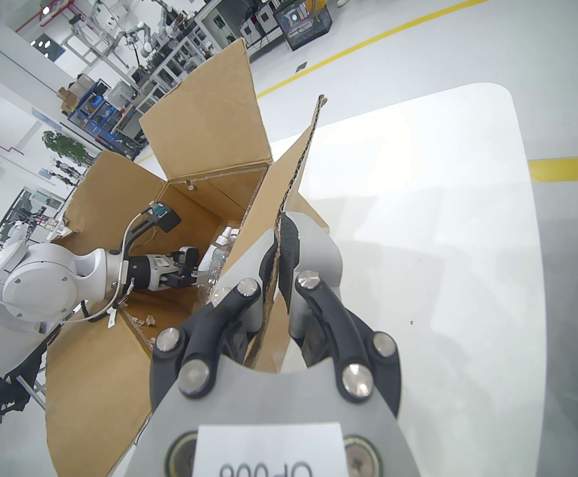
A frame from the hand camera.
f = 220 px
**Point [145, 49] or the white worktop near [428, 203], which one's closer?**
The white worktop near [428, 203].

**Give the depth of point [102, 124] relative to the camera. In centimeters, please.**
Around 494.3 centimeters.

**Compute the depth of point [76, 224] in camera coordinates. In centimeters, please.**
Around 34.7 centimeters.

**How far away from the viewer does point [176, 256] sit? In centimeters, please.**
Around 41.6 centimeters.

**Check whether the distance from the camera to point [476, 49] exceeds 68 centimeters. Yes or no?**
Yes.

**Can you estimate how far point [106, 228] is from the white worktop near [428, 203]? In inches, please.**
Around 20.0 inches.

